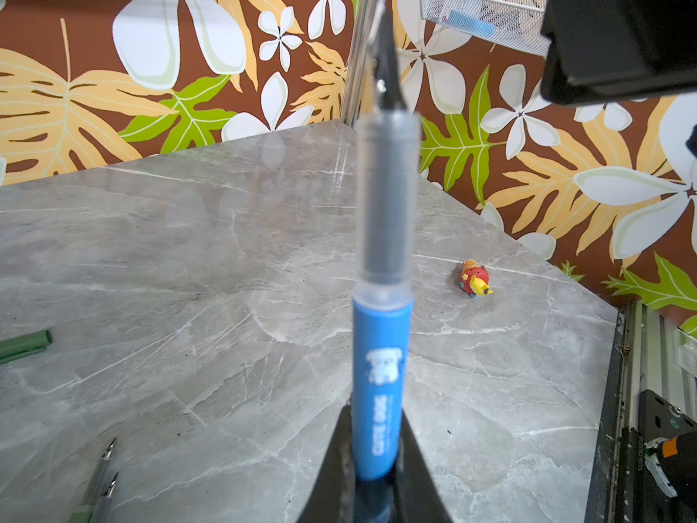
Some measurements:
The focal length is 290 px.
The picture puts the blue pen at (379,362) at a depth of 5.8 cm.
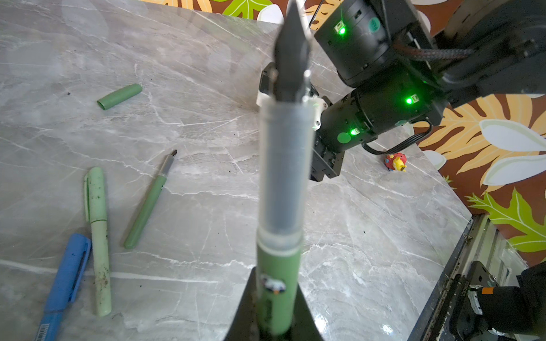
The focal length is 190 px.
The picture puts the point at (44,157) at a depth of 20.7 cm.
